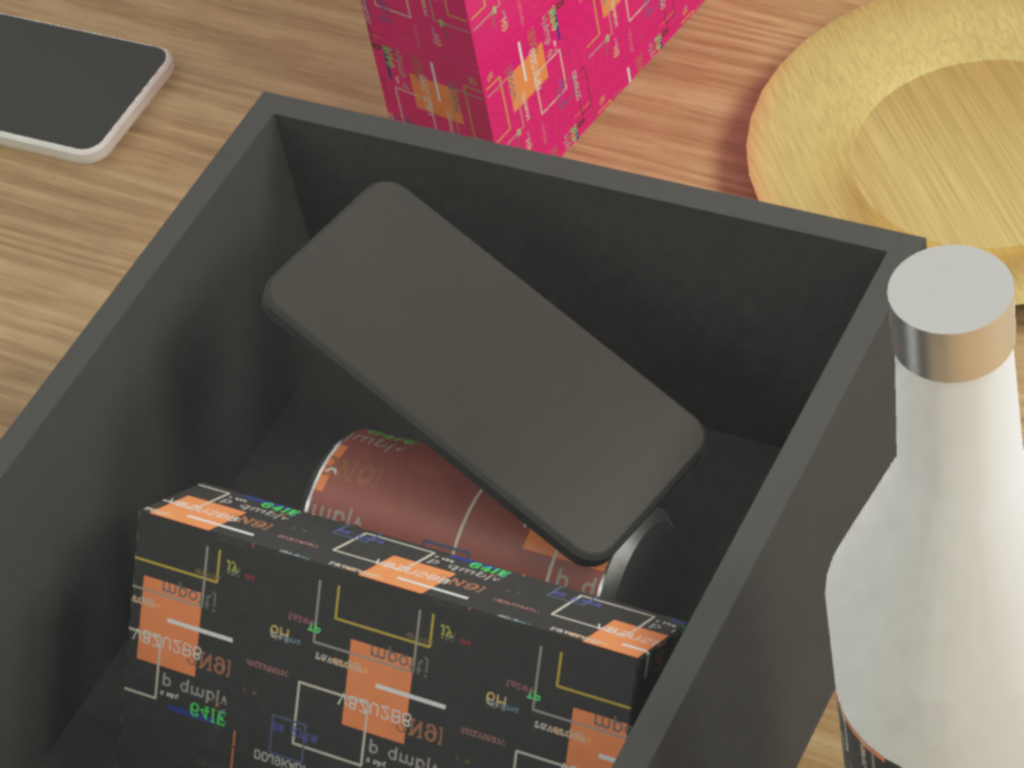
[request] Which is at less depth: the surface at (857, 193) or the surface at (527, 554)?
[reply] I'd say the surface at (527, 554).
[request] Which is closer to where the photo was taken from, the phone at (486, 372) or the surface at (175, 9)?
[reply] That would be the phone at (486, 372).
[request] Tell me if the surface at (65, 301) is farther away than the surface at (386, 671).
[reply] Yes.
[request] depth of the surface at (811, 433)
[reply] I'd estimate 89.2 centimeters.
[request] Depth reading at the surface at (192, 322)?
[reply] The surface at (192, 322) sits about 102.1 centimeters away.
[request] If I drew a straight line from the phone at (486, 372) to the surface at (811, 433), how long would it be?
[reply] The distance is about 12.1 centimeters.
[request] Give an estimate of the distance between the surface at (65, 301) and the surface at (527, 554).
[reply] Roughly 30.1 centimeters in a straight line.
